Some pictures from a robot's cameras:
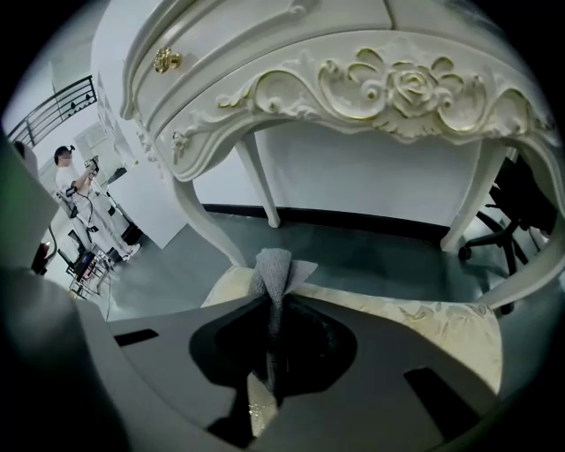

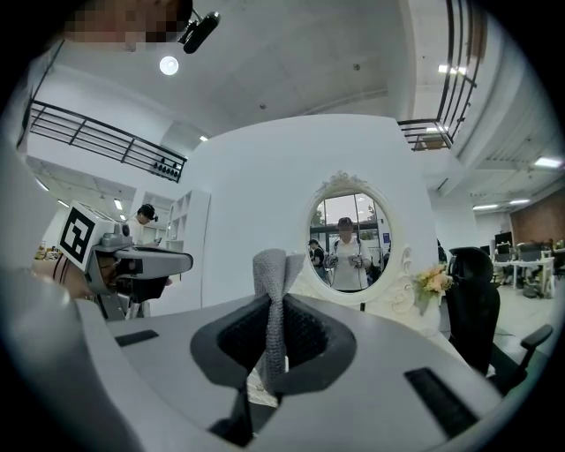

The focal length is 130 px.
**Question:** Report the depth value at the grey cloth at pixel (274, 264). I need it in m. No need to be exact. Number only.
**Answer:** 0.11

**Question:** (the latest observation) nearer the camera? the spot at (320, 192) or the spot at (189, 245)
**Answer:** spot at (320, 192)

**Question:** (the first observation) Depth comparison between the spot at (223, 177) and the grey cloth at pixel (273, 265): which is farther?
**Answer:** spot at (223, 177)

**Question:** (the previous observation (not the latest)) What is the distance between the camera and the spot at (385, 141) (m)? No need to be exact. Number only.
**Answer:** 0.34

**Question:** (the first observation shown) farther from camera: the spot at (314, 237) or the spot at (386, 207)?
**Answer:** spot at (314, 237)

